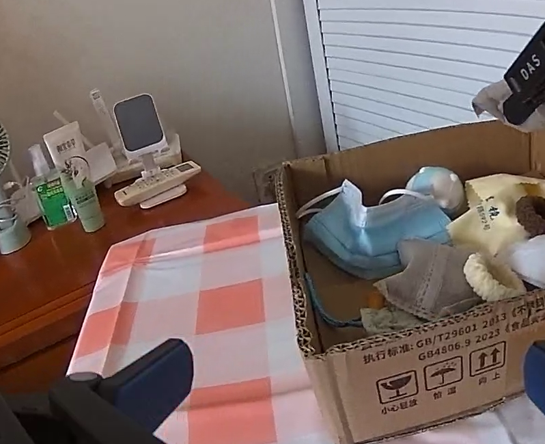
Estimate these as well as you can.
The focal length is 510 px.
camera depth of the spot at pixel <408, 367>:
23.2 cm
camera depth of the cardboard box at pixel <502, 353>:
23.4 cm
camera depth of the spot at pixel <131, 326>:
40.4 cm
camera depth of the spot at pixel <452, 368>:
23.5 cm
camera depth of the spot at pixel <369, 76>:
90.7 cm
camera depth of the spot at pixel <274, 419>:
29.5 cm
